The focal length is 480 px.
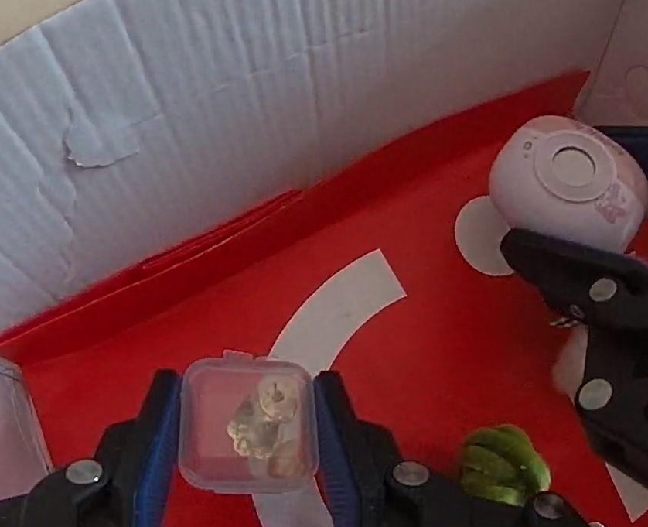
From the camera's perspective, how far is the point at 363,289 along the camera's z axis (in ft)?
0.531

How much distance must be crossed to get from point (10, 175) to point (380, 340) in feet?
0.394

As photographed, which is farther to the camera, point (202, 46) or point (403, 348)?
point (403, 348)

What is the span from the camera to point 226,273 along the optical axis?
158 millimetres

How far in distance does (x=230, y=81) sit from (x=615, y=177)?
11.0 cm

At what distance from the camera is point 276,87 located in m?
0.111

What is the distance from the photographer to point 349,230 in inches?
6.61

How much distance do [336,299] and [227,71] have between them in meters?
0.086

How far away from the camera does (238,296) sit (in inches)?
6.25

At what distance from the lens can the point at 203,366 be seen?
4.57 inches

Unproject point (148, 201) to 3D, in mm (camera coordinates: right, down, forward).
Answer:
(-47, -17, 119)

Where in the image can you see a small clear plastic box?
(247, 448)

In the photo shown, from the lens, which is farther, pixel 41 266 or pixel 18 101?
pixel 41 266

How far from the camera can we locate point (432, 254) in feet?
0.549

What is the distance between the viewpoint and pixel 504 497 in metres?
0.111

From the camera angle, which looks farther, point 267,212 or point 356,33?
point 267,212

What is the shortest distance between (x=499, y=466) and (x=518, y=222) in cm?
6.8

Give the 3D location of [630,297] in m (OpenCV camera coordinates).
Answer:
(0.068, 0.007, 0.088)
